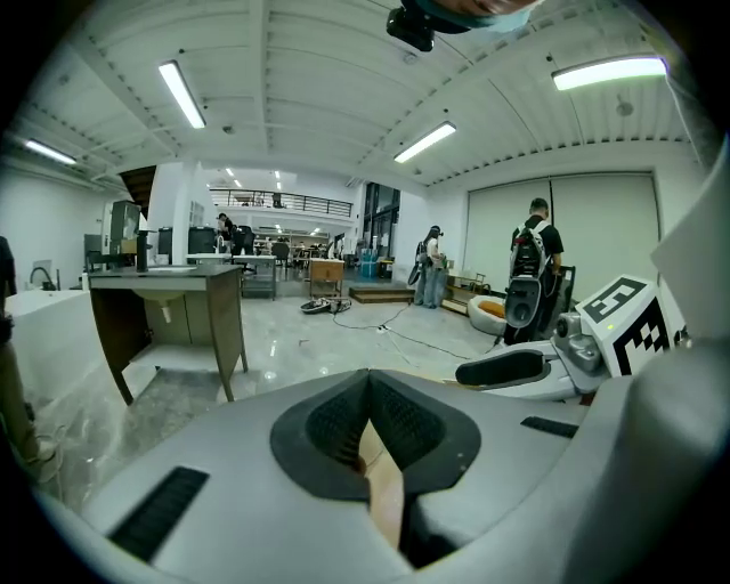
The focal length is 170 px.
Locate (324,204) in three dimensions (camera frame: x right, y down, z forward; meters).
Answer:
(-1.300, -2.654, 5.017)

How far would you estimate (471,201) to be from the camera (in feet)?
10.31

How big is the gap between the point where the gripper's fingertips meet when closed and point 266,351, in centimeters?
158.8

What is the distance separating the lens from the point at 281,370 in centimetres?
114.1

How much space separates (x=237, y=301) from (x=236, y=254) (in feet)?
10.75

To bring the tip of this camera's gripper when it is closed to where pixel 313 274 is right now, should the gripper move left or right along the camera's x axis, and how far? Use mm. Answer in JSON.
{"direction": "left", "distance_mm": 994}

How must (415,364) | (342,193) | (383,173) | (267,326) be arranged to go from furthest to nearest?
1. (342,193)
2. (383,173)
3. (267,326)
4. (415,364)

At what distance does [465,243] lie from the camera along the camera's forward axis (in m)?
3.37

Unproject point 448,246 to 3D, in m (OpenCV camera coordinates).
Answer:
(1.851, -0.937, 3.561)

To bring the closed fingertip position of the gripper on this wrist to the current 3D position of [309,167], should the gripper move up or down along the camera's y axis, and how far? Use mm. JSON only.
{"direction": "up", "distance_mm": 2555}

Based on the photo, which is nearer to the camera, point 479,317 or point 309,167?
point 479,317

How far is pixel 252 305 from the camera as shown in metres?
2.50

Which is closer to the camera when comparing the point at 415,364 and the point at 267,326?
the point at 415,364

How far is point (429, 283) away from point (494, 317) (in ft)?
4.60

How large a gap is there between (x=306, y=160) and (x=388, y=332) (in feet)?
11.70

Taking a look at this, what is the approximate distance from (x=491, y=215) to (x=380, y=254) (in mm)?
3382

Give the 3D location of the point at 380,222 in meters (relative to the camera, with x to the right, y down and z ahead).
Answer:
(0.478, -2.166, 5.414)

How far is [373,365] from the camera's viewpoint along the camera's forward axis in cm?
134.9

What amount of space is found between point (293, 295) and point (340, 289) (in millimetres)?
948

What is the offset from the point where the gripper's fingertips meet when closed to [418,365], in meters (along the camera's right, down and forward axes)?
(0.443, 0.611, 1.269)

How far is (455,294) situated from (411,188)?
2.76m

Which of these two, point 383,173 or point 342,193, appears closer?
point 383,173

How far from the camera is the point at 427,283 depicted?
326.1 centimetres

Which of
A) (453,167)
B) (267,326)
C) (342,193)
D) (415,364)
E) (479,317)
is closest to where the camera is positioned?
(415,364)

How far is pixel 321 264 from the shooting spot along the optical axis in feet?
10.25

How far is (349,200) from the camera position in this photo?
521.3 cm

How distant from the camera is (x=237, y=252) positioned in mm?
3299
